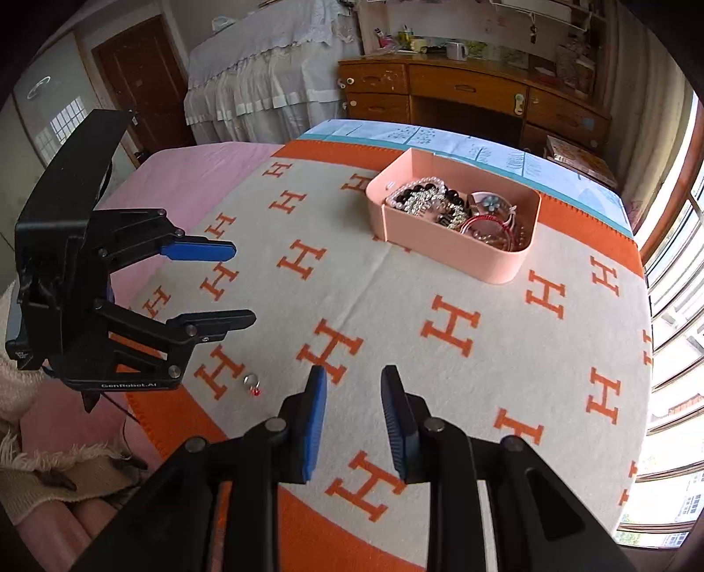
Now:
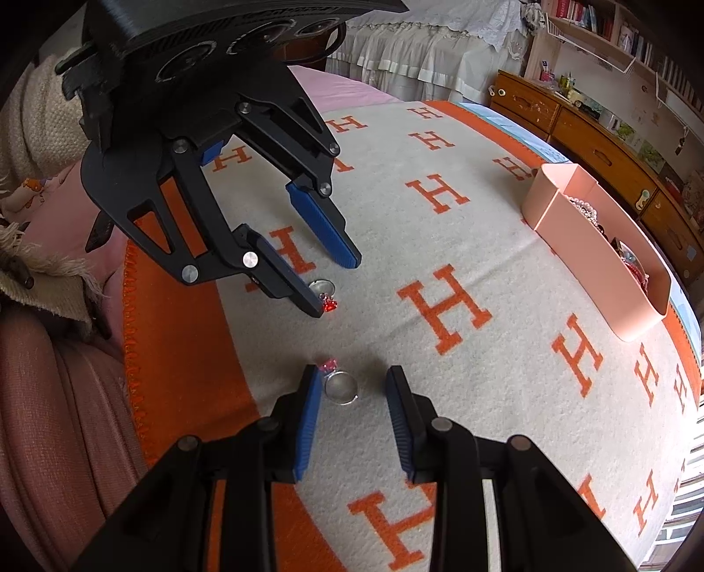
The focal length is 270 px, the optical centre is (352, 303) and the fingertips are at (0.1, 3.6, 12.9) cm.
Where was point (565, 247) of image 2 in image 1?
[415, 242]
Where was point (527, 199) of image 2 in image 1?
[370, 217]
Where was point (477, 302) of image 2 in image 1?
[349, 336]
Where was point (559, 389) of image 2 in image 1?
[438, 363]
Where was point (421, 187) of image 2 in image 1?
[288, 262]
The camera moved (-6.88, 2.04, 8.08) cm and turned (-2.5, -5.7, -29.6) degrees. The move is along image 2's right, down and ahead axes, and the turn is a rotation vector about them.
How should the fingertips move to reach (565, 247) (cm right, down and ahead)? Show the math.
Same point in image 1: (415, 242)
Lens distortion: too large to triangulate
Estimated depth: about 17.1 cm
Right of the camera: about 17.9 cm
Down from the camera: about -4.7 cm
Offset = (right, down, depth) - fingertips = (17.9, -4.7, 17.1) - (0.1, 3.6, 12.9) = (17.8, -8.3, 4.2) cm
If I closed now, would that point be between the fingertips? no
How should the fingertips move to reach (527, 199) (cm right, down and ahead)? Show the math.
Same point in image 1: (370, 217)
Lens distortion: too large to triangulate
Estimated depth: about 19.8 cm
Right of the camera: about 16.2 cm
Down from the camera: about -9.7 cm
Offset = (right, down, depth) - fingertips = (16.2, -9.7, 19.8) - (0.1, 3.6, 12.9) = (16.1, -13.3, 6.9) cm
If I closed now, would that point be between the fingertips? no
